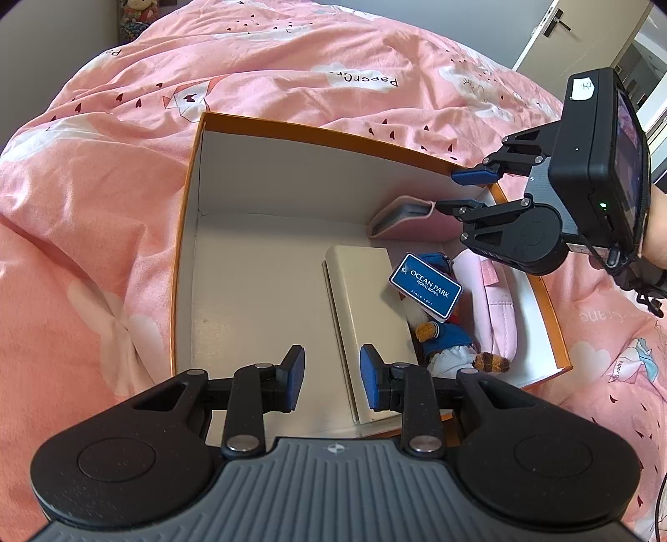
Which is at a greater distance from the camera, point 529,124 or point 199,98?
Point 529,124.

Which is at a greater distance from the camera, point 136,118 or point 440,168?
Point 136,118.

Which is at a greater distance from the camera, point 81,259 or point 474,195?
Point 474,195.

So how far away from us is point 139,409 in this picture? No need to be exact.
7cm.

